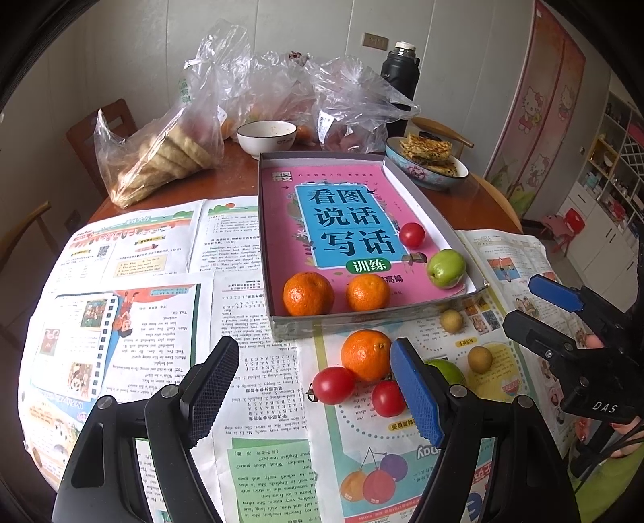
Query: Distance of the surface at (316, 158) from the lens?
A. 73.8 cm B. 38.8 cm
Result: B
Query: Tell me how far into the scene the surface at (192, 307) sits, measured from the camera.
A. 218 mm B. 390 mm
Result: A
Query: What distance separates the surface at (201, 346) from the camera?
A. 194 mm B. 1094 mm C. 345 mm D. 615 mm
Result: A
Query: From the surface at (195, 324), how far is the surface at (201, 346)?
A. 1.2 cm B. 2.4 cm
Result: B
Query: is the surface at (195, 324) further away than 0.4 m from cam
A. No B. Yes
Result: A
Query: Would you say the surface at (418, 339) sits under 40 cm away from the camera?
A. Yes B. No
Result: A
